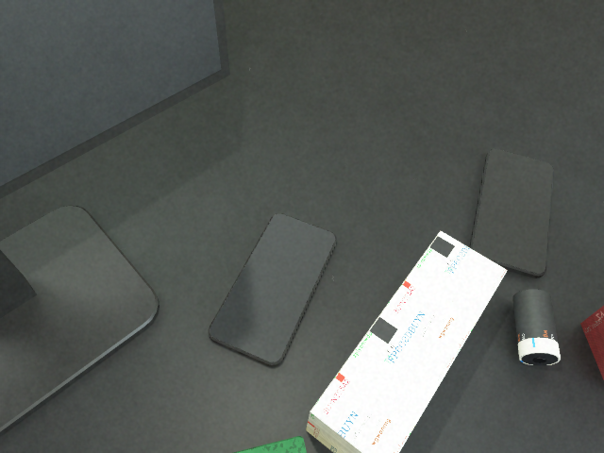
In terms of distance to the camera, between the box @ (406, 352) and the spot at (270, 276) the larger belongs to the spot at (270, 276).
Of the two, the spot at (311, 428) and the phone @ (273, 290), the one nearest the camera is the spot at (311, 428).
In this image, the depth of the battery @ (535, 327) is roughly 0.44 metres.
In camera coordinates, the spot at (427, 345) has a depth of 0.39 metres.
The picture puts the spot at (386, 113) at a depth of 0.63 metres.
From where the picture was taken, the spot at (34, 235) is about 0.50 metres away.
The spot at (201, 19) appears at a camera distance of 0.38 metres.
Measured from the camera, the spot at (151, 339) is 0.45 metres away.
